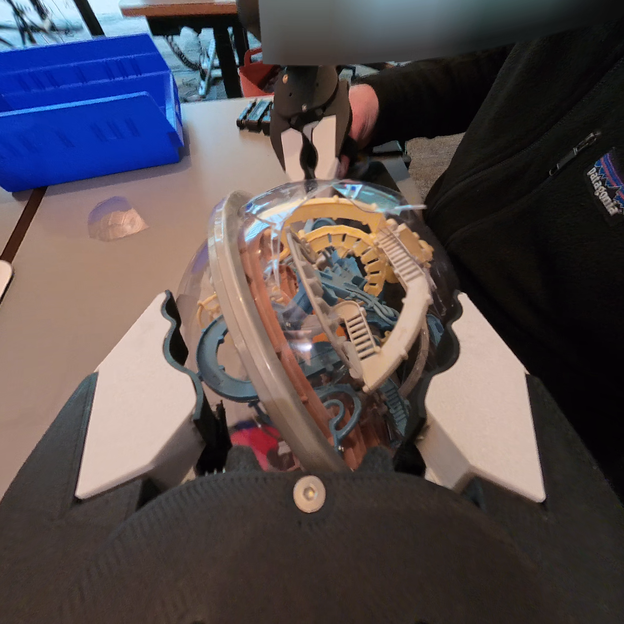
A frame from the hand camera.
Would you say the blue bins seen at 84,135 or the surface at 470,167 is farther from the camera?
My answer is the blue bins seen at 84,135.
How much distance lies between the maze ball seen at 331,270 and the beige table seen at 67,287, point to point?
My estimate is 374 mm.
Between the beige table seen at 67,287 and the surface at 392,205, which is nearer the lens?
The nearer one is the surface at 392,205.
